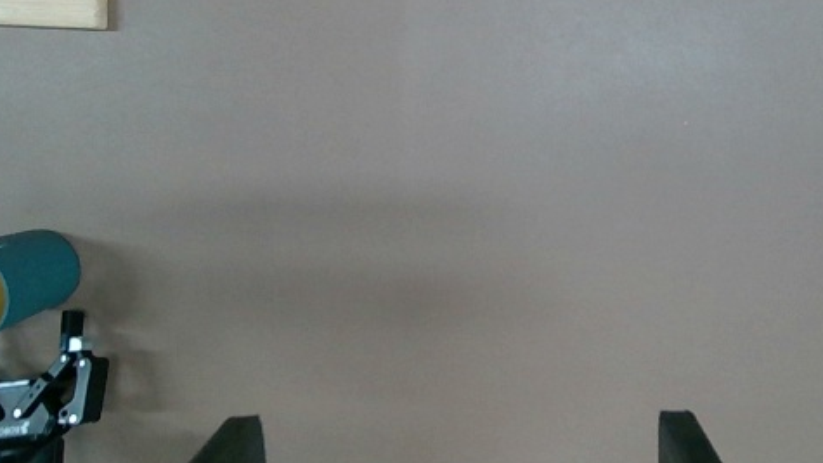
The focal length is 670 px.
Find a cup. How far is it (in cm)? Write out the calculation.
Position in the image: (12, 281)
Edges: (0, 236), (19, 321)
Apparent size = √((19 - 0)² + (321 - 236)²) = 87 px
True size ≈ 7.5 cm
Distance from the camera = focal length × true size / apparent size = 670 × 7.5 / 87 = 57.8 cm
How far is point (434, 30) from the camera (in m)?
0.61
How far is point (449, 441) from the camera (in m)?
0.66
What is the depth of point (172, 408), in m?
0.66
